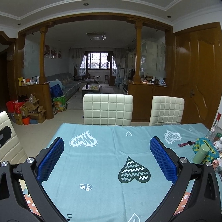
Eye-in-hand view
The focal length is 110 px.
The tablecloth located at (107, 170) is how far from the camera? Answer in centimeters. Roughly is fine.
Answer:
41 cm
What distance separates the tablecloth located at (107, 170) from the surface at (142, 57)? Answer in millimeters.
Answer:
2561 mm
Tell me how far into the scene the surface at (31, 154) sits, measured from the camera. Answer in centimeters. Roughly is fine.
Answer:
119 cm
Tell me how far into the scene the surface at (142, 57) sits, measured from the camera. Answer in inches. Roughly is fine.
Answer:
89 in
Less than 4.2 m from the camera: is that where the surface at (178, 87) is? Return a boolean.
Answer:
true
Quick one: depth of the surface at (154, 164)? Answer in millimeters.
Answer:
449 mm
